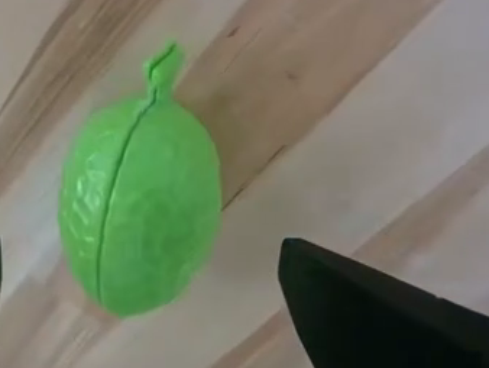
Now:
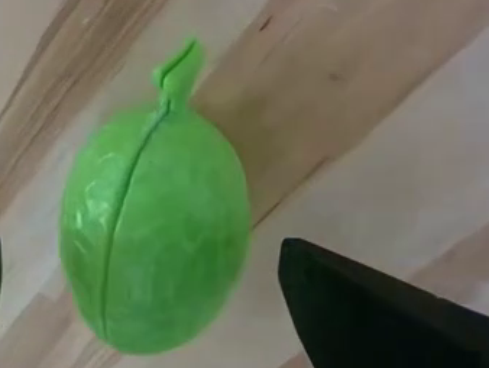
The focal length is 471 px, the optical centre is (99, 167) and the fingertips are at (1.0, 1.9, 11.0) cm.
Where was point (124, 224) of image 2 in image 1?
[118, 192]
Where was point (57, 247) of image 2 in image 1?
[54, 219]
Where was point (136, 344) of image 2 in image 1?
[125, 301]
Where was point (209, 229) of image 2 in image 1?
[188, 199]
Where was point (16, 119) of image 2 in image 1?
[16, 111]
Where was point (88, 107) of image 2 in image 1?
[81, 102]
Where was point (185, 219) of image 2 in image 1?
[170, 188]
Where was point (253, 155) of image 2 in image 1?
[225, 141]
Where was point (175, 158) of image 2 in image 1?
[161, 138]
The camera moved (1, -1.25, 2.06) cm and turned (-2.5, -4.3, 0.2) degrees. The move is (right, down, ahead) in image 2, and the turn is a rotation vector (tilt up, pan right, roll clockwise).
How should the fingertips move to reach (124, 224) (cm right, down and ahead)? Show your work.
Same point in image 1: (118, 192)
Lens distortion: small
Without the rotation = (118, 192) rotated by (2.5, 4.3, -0.2) degrees = (154, 171)
Parallax in y = 171 − 224 = -53 px
Pixels from centre = 171 − 167 = 4 px
Depth = (focal length × move down − pixels from centre × move ahead) / parallax = (471 × (-1.25) − 4 × 2.06) / (-53) = (-588.75 − 8.24) / (-53) = -596.99 / (-53) = 11.3 cm
Right of the camera = (x − centre x) × depth / focal length = (124 − 99) × 11.3 / 471 = 0.6 cm
Down from the camera = (y − centre y) × depth / focal length = (224 − 167) × 11.3 / 471 = 1.4 cm
Offset = (right, down, depth) − fingertips = (0.6, 1.4, 11.3) − (1.0, 1.9, 11.0) = (-0.4, -0.5, 0.3) cm
Between the fingers? maybe
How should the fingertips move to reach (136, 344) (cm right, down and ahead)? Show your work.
Same point in image 1: (125, 301)
Lens distortion: small
Without the rotation = (125, 301) rotated by (2.5, 4.3, -0.2) degrees = (161, 280)
Parallax in y = 280 − 344 = -64 px
Pixels from centre = 280 − 167 = 113 px
Depth = (focal length × move down − pixels from centre × move ahead) / parallax = (471 × (-1.25) − 113 × 2.06) / (-64) = (-588.75 − 232.78) / (-64) = -821.53 / (-64) = 12.8 cm
Right of the camera = (x − centre x) × depth / focal length = (136 − 99) × 12.8 / 471 = 1.0 cm
Down from the camera = (y − centre y) × depth / focal length = (344 − 167) × 12.8 / 471 = 4.8 cm
Offset = (right, down, depth) − fingertips = (1.0, 4.8, 12.8) − (1.0, 1.9, 11.0) = (0.0, 2.9, 1.8) cm
Between the fingers? no
